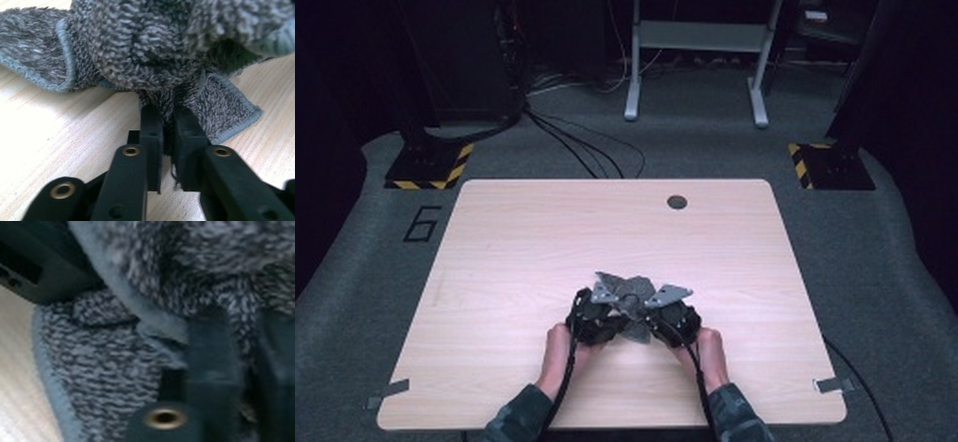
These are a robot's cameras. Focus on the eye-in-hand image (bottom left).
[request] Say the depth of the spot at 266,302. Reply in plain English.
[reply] Roughly 101 mm from the viewpoint.
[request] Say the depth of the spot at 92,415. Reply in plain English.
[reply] Roughly 100 mm from the viewpoint.
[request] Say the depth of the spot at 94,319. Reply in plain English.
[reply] Roughly 108 mm from the viewpoint.
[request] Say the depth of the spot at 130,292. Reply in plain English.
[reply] Roughly 93 mm from the viewpoint.
